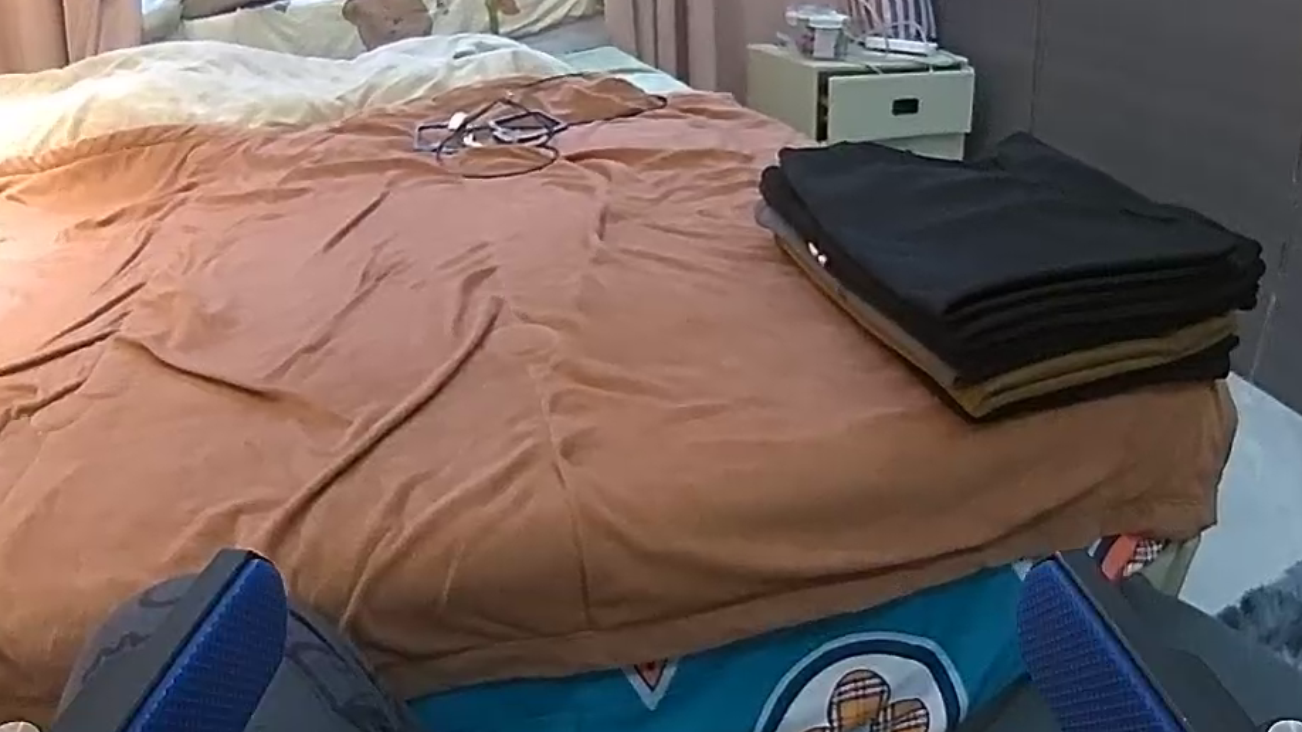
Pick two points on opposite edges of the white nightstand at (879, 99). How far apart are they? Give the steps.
Real size ≈ 59.2 cm
Opposite edges: (746, 90), (971, 106)
Apparent size = √((971 − 746)² + (106 − 90)²) = 226 px
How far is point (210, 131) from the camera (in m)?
1.16
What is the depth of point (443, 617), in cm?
45.5
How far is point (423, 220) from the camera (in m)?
0.85
